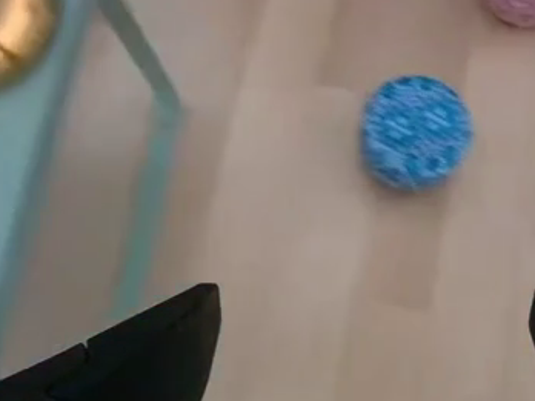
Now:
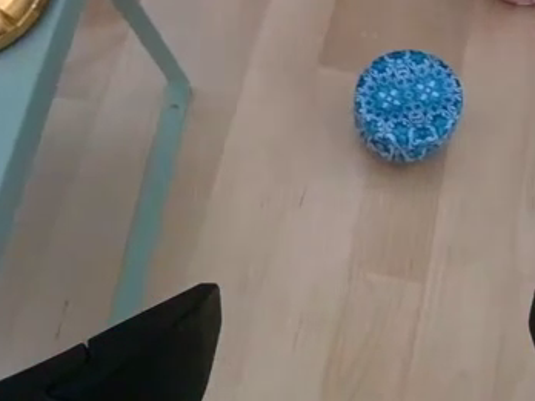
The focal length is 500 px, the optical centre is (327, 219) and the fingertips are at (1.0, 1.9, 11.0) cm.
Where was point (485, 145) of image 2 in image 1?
[488, 172]
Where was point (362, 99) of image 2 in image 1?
[371, 127]
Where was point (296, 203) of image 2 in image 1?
[300, 225]
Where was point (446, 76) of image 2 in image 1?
[455, 104]
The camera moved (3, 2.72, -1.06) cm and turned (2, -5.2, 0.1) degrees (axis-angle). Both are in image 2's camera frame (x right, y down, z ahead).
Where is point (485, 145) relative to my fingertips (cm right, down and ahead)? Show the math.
Same point in image 1: (488, 172)
Lens distortion: small
Corrected for the turn = (488, 172) rotated by (-2, 5.2, -0.1) degrees = (539, 188)
Parallax in x = 539 - 485 = 54 px
Pixels from centre = 539 - 327 = 212 px
Depth = (focal length × move right - pixels from centre × move ahead) / parallax = (500 × 3 - 212 × (-1.06)) / 54 = (1500 - (-224.72)) / 54 = 1724.72 / 54 = 31.9 cm
Right of the camera = (x - centre x) × depth / focal length = (485 - 327) × 31.9 / 500 = 10.1 cm
Down from the camera = (y - centre y) × depth / focal length = (145 - 219) × 31.9 / 500 = -4.7 cm
From the fingertips = (right, down, depth) - fingertips = (10.1, -4.7, 31.9) - (1.0, 1.9, 11.0) = (9.1, -6.6, 20.9) cm
If I closed now, would that point be between the fingertips? no
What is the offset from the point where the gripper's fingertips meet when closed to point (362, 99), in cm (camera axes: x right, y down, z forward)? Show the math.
Same point in image 1: (371, 127)
Lens distortion: small
Corrected for the turn = (371, 127) rotated by (-2, 5.2, -0.1) degrees = (417, 144)
Parallax in x = 417 - 362 = 55 px
Pixels from centre = 417 - 327 = 90 px
Depth = (focal length × move right - pixels from centre × move ahead) / parallax = (500 × 3 - 90 × (-1.06)) / 55 = (1500 - (-95.4)) / 55 = 1595.4 / 55 = 29.0 cm
Right of the camera = (x - centre x) × depth / focal length = (362 - 327) × 29.0 / 500 = 2.0 cm
Down from the camera = (y - centre y) × depth / focal length = (99 - 219) × 29.0 / 500 = -7.0 cm
From the fingertips = (right, down, depth) - fingertips = (2.0, -7.0, 29.0) - (1.0, 1.9, 11.0) = (1.0, -8.9, 18.0) cm
If I closed now, would that point be between the fingertips? no
